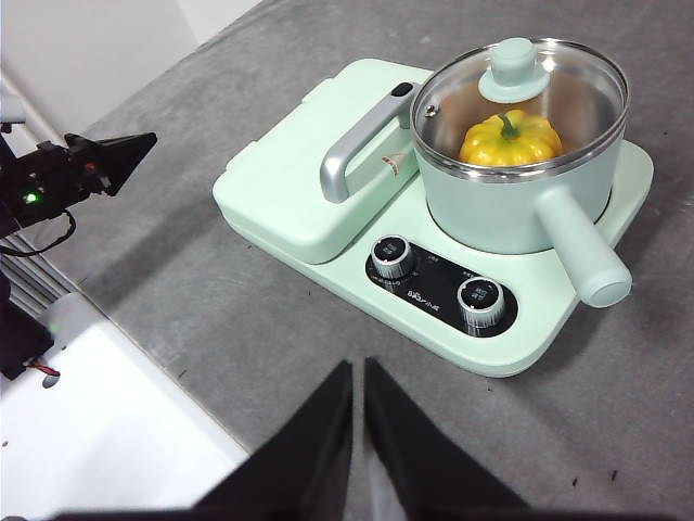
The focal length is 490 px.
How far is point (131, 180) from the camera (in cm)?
69.8
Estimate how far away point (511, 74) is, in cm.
33.1
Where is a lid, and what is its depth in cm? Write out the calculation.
Pixel: (557, 80)
Opposite edges: (412, 110), (625, 110)
Span in the image = 625 − 412 = 213 px
Real span ≈ 15.1 cm
Depth = focal length × real span / span in the image = 490 × 15.1 / 213 = 34.7 cm
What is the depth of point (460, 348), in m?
0.354
